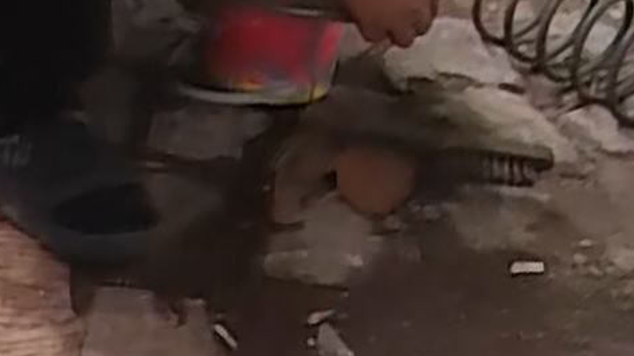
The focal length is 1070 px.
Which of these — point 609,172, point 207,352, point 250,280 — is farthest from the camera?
point 609,172

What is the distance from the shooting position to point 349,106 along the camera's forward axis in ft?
3.81

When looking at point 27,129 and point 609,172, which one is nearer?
point 27,129

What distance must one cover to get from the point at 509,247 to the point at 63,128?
0.43 m

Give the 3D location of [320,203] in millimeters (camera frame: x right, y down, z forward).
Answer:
(3, 25, 1048)

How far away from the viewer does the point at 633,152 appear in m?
1.19

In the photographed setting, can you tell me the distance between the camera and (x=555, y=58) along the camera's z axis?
130.3 centimetres

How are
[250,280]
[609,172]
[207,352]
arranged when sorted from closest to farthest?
[207,352] < [250,280] < [609,172]

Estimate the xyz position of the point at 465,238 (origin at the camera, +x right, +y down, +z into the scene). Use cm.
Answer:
(14.3, 5.8, 103.6)

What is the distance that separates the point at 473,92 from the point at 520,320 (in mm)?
337

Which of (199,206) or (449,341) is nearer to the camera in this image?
(449,341)

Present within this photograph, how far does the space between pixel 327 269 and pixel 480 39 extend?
0.47m

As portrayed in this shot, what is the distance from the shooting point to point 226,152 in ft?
3.62

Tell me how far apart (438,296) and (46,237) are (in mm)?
356

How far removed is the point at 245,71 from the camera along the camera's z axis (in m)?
1.20

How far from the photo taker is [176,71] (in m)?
1.19

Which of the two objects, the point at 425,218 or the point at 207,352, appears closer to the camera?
the point at 207,352

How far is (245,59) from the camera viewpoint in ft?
3.84

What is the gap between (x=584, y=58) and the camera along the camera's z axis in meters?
1.29

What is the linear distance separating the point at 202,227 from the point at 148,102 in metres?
0.21

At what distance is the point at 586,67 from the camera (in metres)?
1.28

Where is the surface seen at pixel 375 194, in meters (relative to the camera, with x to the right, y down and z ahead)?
(0.057, 0.016, 1.049)

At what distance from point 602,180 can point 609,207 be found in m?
0.05
